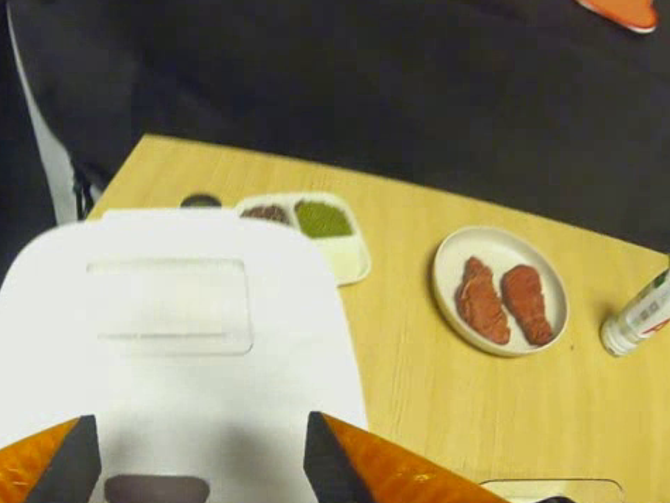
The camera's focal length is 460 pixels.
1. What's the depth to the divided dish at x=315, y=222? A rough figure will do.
The depth is 58 centimeters.
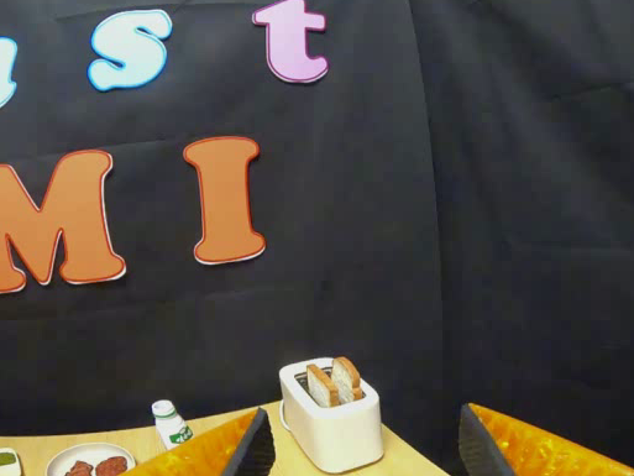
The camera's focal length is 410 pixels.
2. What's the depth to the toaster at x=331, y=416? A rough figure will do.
The depth is 52 centimeters.
